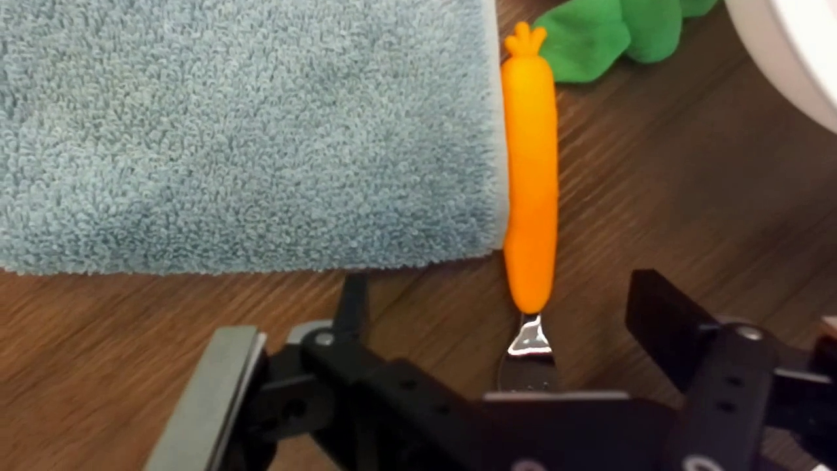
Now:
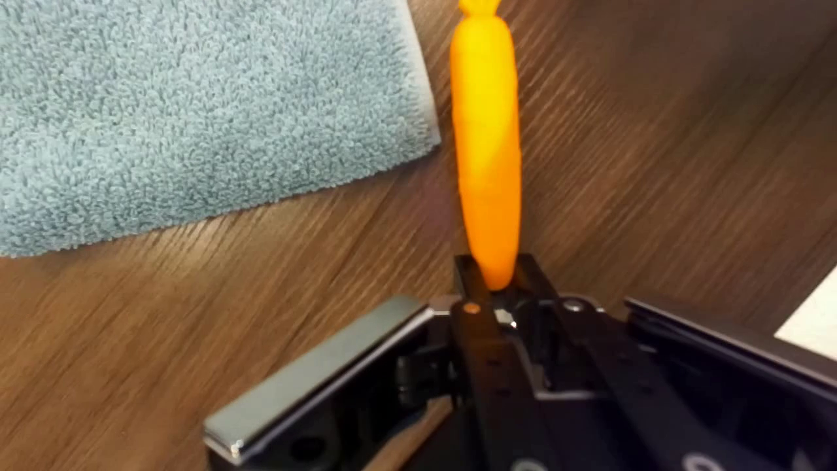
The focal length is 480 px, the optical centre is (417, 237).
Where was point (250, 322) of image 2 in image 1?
hidden
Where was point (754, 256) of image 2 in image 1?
hidden
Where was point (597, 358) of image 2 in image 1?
on the gripper
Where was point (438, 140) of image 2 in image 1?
[499, 246]
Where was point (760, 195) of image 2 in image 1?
hidden
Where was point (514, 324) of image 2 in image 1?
moved
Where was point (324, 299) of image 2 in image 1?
hidden
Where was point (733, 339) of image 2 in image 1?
on the gripper
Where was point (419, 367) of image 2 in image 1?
on the gripper
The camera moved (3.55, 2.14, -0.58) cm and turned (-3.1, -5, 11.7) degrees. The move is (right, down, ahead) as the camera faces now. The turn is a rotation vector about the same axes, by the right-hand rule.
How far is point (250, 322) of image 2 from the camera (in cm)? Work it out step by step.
Match in image 1: hidden, so can't triangulate
Estimated depth ≈ 19.9 cm
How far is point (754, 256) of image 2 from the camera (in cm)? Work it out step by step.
Match in image 1: hidden, so can't triangulate
Estimated depth ≈ 19.2 cm
